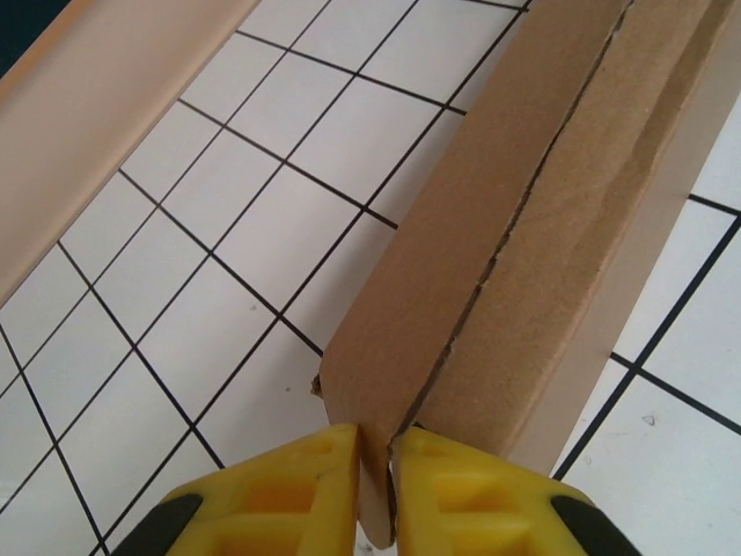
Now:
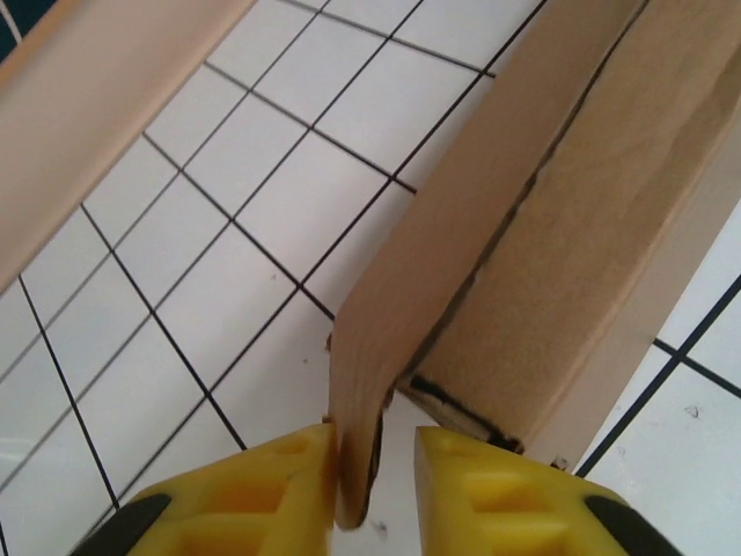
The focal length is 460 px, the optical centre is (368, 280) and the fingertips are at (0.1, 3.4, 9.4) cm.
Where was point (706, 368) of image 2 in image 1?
[659, 379]
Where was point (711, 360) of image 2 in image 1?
[662, 372]
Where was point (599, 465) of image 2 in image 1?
[567, 476]
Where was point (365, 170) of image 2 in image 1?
[337, 202]
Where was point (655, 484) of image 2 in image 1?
[619, 490]
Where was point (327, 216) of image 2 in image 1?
[303, 246]
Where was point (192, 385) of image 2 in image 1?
[176, 418]
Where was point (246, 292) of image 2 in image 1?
[227, 323]
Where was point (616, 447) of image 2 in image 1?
[583, 458]
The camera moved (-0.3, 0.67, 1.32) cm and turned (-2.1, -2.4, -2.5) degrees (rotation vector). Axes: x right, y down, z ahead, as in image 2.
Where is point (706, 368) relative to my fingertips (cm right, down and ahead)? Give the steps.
In image 1: (659, 379)
Lens distortion: small
With the camera's turn undone = (659, 379) rotated by (2.1, 2.4, 2.5) degrees = (680, 377)
Shift in x = 680 - 706 = -26 px
Pixels from centre = 680 - 368 = 312 px
Depth = (focal length * move right - pixels from centre * move ahead) / shift = (460 * (-0.3) - 312 * 1.32) / (-26) = (-138 - 411.84) / (-26) = -549.84 / (-26) = 21.1 cm
Right of the camera ~ 15.7 cm
Down from the camera ~ 4.1 cm
From the fingertips = (right, down, depth) - fingertips = (15.7, 4.1, 21.1) - (0.1, 3.4, 9.4) = (15.6, 0.7, 11.7) cm
Between the fingers? no
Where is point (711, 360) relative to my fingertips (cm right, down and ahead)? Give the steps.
In image 1: (662, 372)
Lens distortion: small
With the camera's turn undone = (662, 372) rotated by (2.1, 2.4, 2.5) degrees = (684, 370)
Shift in x = 684 - 711 = -27 px
Pixels from centre = 684 - 368 = 316 px
Depth = (focal length * move right - pixels from centre * move ahead) / shift = (460 * (-0.3) - 316 * 1.32) / (-27) = (-138 - 417.12) / (-27) = -555.12 / (-27) = 20.6 cm
Right of the camera ~ 15.6 cm
Down from the camera ~ 3.6 cm
From the fingertips = (right, down, depth) - fingertips = (15.6, 3.6, 20.6) - (0.1, 3.4, 9.4) = (15.5, 0.2, 11.2) cm
Between the fingers? no
